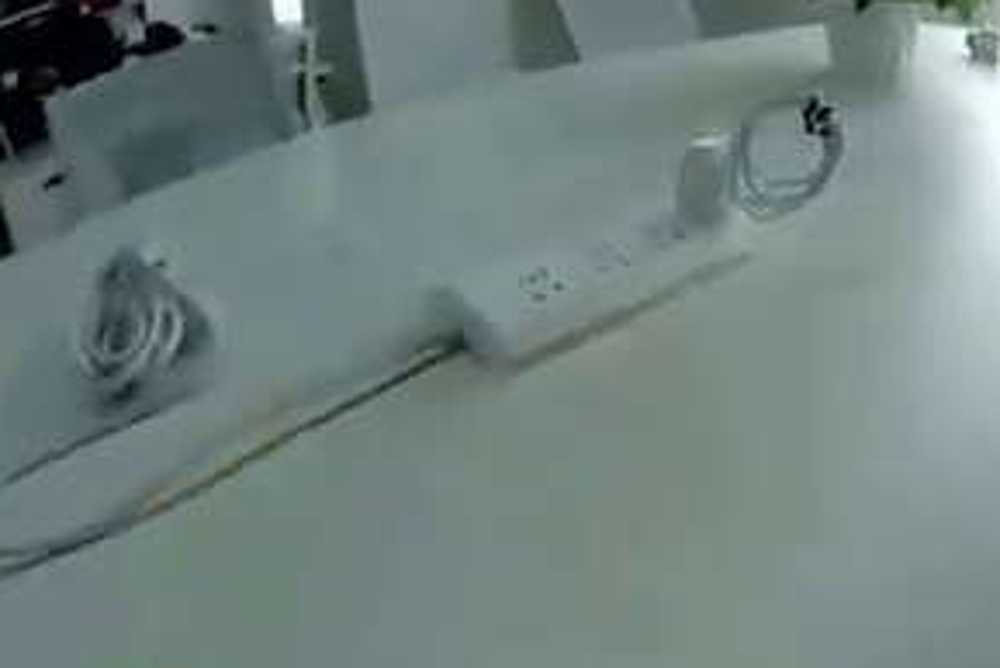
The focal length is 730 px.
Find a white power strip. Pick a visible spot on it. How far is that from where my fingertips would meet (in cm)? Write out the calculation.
Where the fingertips would meet: pixel (593, 637), depth ~ 12.4 cm
White power strip: pixel (541, 302), depth ~ 38.4 cm
Forward = object depth - fingertip depth = 38.4 - 12.4 = 26.0 cm
Right of the fingertips ~ -3.2 cm
Down from the fingertips ~ -7.8 cm
Total distance = sqrt(forward**2 + right**2 + down**2) = sqrt(26.0**2 + (-3.2)**2 + (-7.8)**2) = 27.3 cm
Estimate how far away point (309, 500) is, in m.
0.295
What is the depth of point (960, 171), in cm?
59.0
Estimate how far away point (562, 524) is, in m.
0.272
